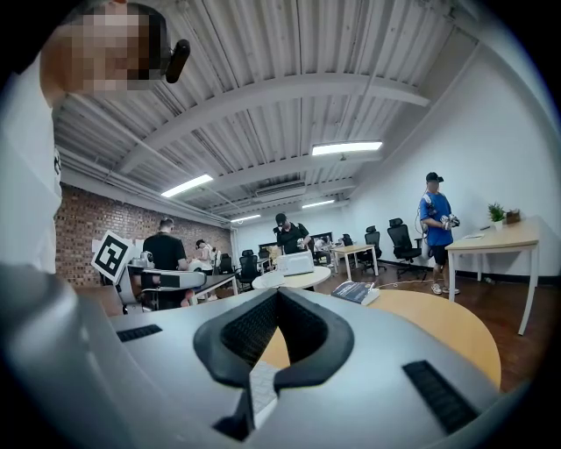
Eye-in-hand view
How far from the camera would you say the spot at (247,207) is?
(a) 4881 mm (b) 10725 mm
a

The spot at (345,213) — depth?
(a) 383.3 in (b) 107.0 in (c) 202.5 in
c

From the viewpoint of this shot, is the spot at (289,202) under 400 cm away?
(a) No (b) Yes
a

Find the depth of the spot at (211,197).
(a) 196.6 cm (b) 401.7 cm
b

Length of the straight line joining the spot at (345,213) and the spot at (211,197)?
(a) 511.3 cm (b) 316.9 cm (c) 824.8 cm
a

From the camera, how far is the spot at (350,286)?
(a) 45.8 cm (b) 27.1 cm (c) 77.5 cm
c

